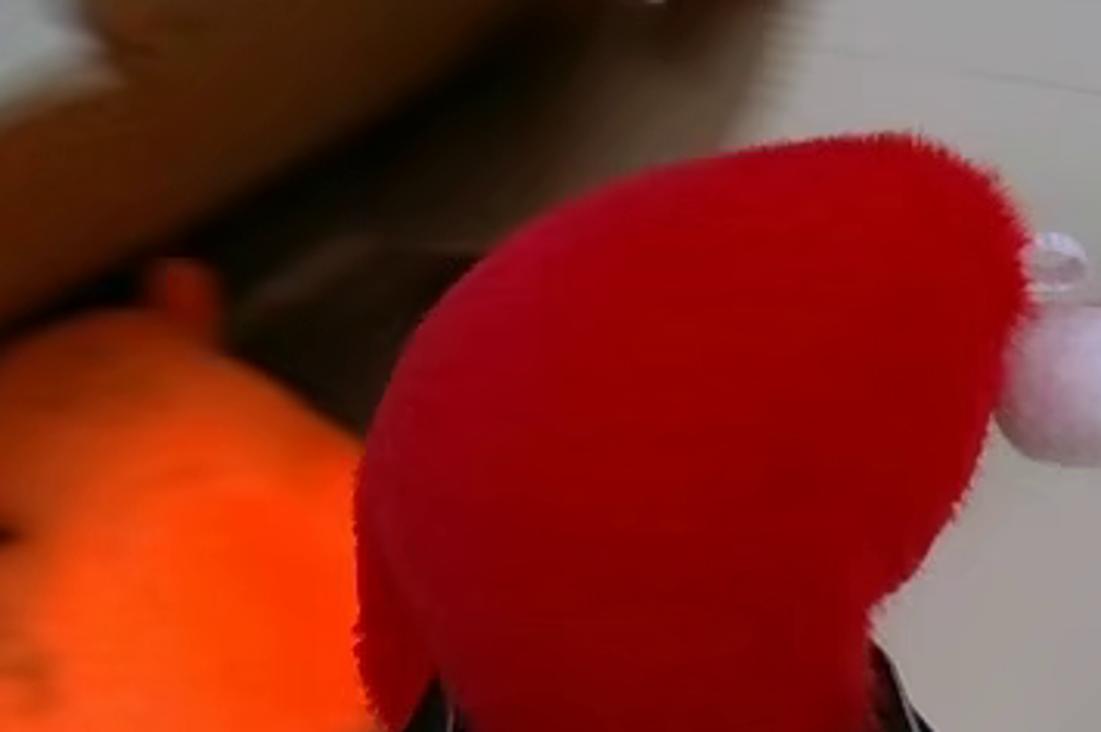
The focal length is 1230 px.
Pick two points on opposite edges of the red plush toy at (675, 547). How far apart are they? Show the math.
Actual size ≈ 3.7 cm
Edges: (405, 361), (872, 682)
Size in pixels = √((872 - 405)² + (682 - 361)²) = 567 px
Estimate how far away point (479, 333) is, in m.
0.078
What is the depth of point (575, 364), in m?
0.073
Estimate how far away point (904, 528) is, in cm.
7.1
